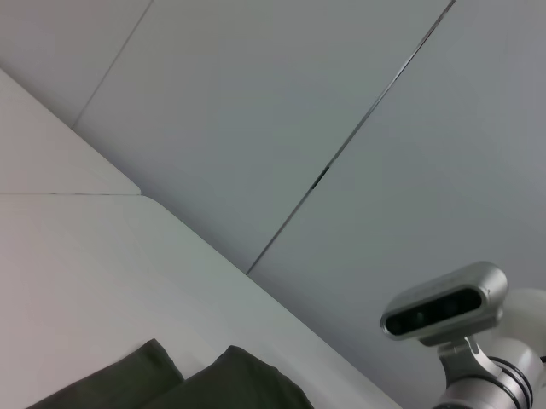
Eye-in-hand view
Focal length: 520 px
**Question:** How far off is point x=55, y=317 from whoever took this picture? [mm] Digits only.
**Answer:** 412

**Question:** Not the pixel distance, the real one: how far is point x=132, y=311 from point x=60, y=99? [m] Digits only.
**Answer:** 0.550

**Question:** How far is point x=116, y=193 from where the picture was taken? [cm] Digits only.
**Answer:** 74.5

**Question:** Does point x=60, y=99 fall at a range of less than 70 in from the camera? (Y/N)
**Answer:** Y

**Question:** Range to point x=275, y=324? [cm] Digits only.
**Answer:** 69.1

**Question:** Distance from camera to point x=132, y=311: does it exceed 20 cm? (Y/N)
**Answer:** Y

